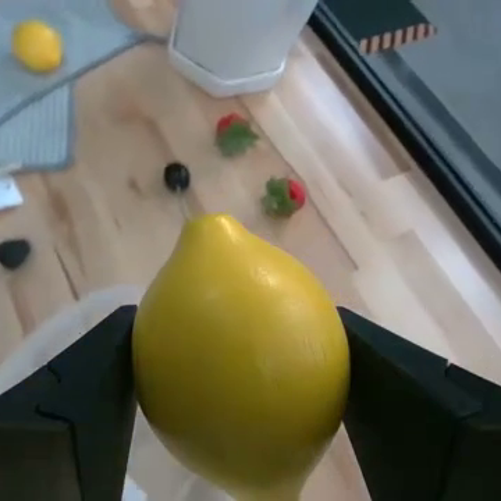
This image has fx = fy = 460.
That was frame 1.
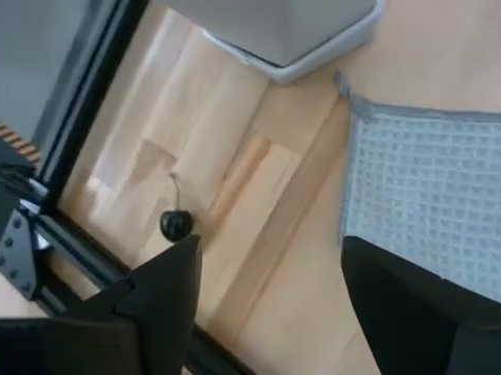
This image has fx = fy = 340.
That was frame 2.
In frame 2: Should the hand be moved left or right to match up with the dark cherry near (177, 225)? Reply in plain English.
Left for the dark cherry near (177, 225).

